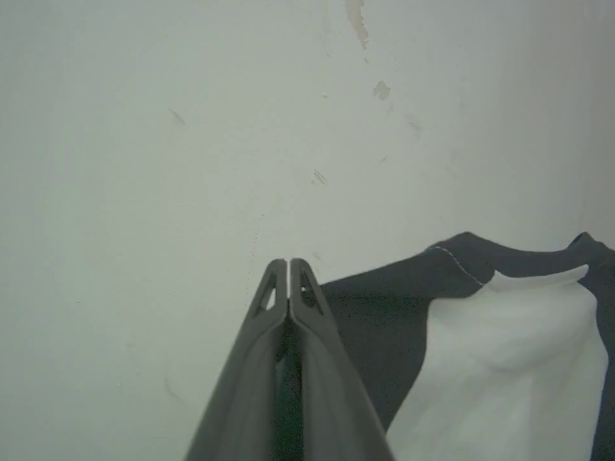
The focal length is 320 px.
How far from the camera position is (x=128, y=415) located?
21.5 cm

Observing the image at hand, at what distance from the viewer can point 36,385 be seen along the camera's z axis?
201mm

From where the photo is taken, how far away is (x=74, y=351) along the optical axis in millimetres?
219

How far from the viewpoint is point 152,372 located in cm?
22.1

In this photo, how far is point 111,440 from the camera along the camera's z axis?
0.214 meters

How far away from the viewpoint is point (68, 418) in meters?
0.205

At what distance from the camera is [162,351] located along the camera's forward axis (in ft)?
0.744

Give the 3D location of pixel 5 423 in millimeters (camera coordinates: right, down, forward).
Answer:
(-199, 128, 194)

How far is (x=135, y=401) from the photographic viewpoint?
216 millimetres

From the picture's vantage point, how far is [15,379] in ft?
0.644
